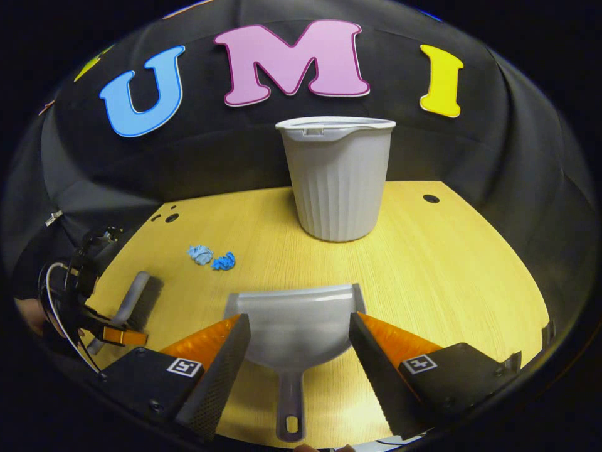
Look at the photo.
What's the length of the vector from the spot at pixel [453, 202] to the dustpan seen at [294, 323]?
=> 53.5 centimetres.
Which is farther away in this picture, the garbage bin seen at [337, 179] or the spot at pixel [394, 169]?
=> The spot at pixel [394, 169].
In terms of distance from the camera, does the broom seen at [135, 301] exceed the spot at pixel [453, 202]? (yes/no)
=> No.
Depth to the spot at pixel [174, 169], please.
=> 52.0 centimetres.
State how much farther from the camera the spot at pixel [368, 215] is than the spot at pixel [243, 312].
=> 8.8 centimetres.
